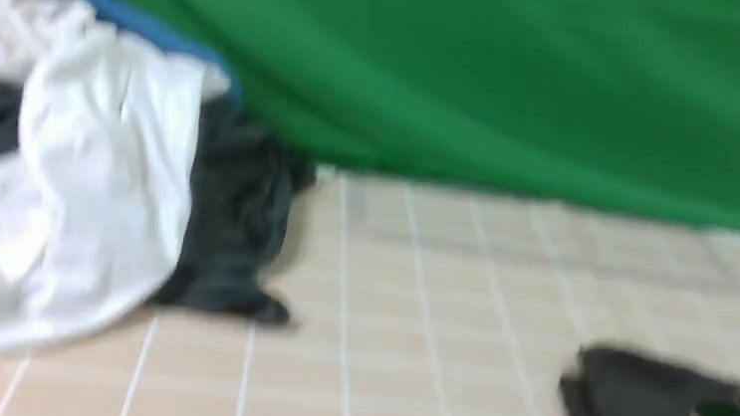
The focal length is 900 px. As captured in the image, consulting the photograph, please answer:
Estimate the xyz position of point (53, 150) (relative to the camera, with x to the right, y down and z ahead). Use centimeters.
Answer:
(-16.0, -2.9, 46.7)

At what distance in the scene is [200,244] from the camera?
19.84 inches

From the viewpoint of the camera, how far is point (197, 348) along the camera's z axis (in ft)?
1.44

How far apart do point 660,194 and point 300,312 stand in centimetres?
34.5

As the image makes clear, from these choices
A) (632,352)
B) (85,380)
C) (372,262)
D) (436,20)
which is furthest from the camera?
(436,20)

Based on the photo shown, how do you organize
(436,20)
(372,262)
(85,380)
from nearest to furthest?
(85,380), (372,262), (436,20)

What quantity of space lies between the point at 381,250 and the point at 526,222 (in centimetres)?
13.2

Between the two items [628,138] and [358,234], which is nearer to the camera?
[358,234]

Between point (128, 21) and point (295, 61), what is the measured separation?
0.12m

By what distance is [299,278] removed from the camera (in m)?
0.51

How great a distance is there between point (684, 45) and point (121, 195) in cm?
41.5

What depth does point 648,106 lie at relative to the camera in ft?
2.19

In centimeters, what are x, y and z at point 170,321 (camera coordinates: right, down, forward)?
(-9.9, 5.7, 45.4)

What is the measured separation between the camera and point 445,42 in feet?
2.12

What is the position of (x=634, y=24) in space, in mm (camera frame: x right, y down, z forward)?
(190, -132, 643)

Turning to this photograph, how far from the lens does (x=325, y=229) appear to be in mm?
575

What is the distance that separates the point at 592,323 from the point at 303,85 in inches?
10.48

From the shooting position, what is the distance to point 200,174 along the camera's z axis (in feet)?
1.70

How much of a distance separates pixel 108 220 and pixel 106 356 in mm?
74

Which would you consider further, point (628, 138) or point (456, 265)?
point (628, 138)

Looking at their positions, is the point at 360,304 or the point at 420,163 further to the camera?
the point at 420,163

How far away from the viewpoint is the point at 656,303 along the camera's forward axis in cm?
56.7

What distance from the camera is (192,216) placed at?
50.7cm
